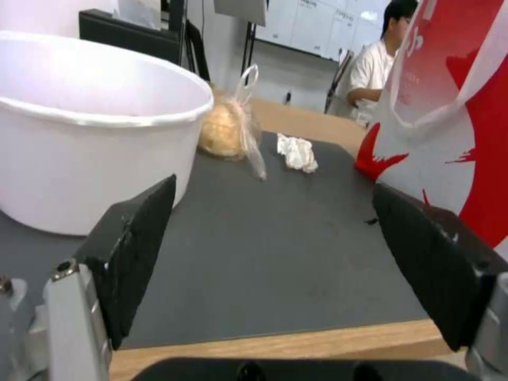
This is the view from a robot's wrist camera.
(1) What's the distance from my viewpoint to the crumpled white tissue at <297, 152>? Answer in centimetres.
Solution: approximately 44.0 cm
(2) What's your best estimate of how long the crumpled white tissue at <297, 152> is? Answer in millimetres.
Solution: approximately 65 mm
